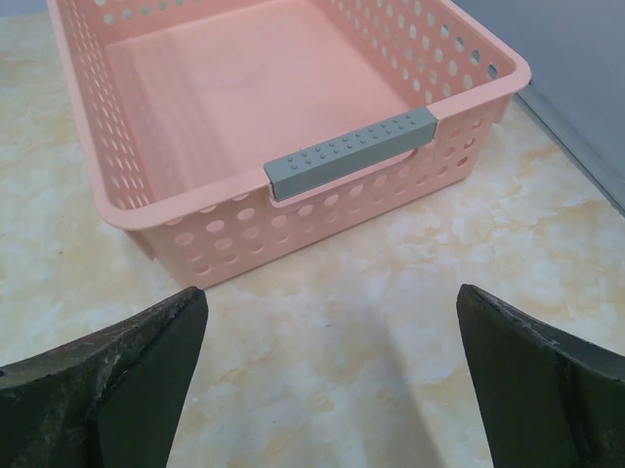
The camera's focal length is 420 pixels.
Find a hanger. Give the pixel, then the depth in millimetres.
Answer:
I can't answer that: there isn't a hanger in the photo.
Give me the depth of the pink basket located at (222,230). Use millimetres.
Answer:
194 millimeters or so.
